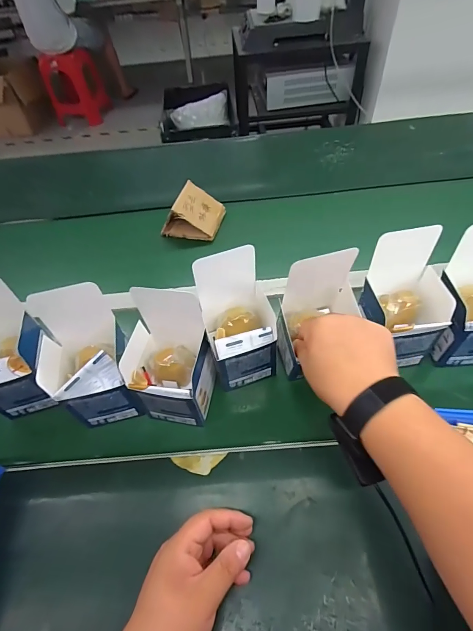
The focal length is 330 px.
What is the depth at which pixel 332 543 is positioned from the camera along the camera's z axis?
35.7 cm

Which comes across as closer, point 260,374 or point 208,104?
point 260,374

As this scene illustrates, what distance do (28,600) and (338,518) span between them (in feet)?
1.175

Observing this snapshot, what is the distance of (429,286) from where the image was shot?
441mm

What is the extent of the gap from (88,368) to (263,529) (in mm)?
276

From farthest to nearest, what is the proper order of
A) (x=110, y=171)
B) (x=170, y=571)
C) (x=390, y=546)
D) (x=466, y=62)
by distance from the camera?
(x=466, y=62), (x=110, y=171), (x=390, y=546), (x=170, y=571)

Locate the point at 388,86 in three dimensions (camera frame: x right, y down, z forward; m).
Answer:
(0.812, -1.222, 1.761)

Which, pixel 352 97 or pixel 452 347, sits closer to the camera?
pixel 452 347

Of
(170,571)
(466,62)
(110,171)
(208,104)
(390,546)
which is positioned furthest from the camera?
(208,104)

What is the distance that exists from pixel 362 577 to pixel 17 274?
1024mm

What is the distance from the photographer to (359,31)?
5.716 ft

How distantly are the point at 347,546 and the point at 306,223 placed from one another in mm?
754

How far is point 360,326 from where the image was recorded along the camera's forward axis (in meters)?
0.325

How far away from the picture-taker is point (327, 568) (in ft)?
1.133

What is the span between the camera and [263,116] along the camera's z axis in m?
2.014

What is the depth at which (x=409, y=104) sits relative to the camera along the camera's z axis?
72.44 inches

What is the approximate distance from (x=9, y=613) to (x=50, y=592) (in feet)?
0.133

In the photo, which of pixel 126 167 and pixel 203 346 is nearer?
pixel 203 346

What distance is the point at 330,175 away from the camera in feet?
2.690

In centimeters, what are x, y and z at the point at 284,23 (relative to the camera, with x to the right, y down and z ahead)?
(24.2, -148.2, 167.7)

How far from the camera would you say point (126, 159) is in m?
1.046

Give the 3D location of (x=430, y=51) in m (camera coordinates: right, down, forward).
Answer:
(0.989, -1.342, 1.682)

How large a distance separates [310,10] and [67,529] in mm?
2255
